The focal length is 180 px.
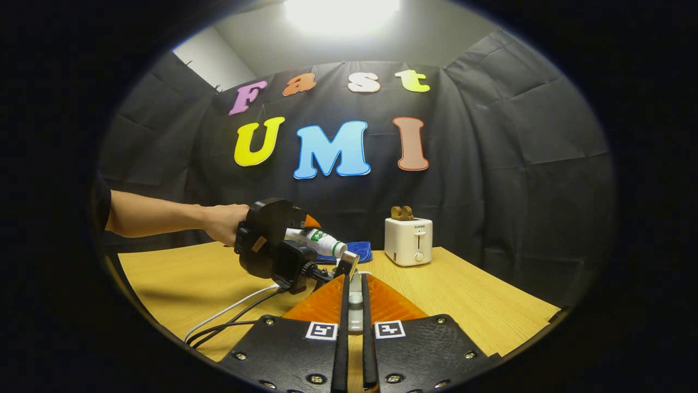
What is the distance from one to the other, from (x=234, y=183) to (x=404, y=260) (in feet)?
2.990

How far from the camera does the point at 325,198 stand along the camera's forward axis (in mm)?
784

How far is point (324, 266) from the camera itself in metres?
0.550

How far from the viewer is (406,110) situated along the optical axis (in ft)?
2.575

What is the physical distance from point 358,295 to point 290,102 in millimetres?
1124

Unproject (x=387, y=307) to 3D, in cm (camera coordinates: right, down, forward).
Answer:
(2.2, 7.1, 8.2)

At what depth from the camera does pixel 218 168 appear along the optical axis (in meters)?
0.782

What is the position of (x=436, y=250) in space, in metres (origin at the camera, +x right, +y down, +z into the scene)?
(0.373, 0.243, 0.658)

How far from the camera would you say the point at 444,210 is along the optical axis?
735 millimetres

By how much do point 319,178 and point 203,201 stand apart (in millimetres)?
764

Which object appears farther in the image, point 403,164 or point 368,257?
point 403,164

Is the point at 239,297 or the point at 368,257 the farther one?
the point at 368,257

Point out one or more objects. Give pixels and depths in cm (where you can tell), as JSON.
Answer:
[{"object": "small pale knob", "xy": [355, 298], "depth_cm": 9.6}, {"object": "worktop", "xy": [463, 299], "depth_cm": 24.3}, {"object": "water bottle", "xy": [318, 240]}, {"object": "blue cloth", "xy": [360, 251]}]

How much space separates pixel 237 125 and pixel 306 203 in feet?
2.456

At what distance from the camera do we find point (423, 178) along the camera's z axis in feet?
2.500

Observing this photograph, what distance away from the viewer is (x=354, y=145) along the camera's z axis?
30.91 inches

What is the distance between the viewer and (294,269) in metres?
0.185

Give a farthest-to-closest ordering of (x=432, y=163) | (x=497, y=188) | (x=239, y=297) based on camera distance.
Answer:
(x=432, y=163) → (x=497, y=188) → (x=239, y=297)
